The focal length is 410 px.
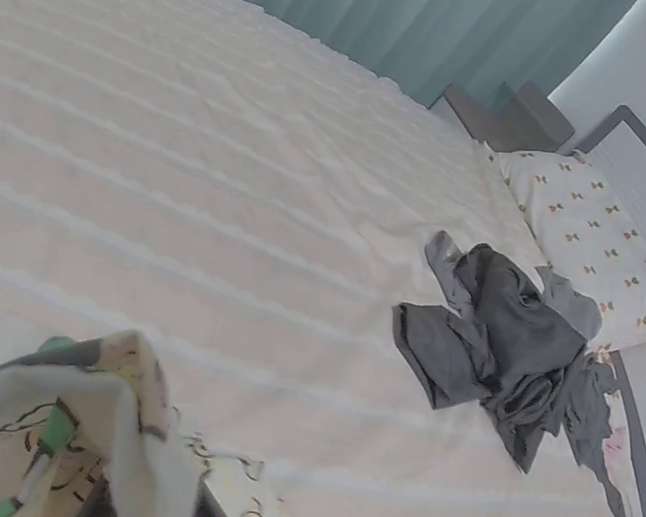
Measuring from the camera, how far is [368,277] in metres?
0.546

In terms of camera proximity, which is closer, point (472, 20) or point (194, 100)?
point (194, 100)

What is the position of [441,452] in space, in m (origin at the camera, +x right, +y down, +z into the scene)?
(0.144, 0.212, 0.462)

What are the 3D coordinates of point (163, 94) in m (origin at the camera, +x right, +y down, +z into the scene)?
(-0.203, -0.228, 0.508)

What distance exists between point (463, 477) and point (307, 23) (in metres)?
1.326

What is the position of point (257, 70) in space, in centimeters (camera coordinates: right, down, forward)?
(-10.2, -34.4, 71.8)

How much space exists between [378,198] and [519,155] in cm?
85.2

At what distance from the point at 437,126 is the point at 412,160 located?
389mm

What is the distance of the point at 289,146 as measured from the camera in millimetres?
613

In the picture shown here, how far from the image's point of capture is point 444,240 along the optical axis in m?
0.711

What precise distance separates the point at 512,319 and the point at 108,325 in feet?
1.690

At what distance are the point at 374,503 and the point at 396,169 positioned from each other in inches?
23.41

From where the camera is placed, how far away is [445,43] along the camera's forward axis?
4.765 feet

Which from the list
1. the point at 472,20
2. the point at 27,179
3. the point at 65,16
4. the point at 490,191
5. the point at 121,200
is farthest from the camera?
the point at 472,20

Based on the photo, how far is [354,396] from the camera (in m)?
0.420

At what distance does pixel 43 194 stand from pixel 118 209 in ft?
0.243

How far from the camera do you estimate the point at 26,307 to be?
0.808 ft

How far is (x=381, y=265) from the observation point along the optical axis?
0.579m

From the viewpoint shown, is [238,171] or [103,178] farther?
[238,171]

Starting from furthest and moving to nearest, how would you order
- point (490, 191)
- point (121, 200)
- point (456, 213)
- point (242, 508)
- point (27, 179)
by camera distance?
point (490, 191), point (456, 213), point (121, 200), point (27, 179), point (242, 508)

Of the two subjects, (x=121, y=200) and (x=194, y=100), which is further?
(x=194, y=100)

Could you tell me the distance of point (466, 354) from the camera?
55.7 cm

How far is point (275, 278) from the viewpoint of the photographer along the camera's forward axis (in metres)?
0.439
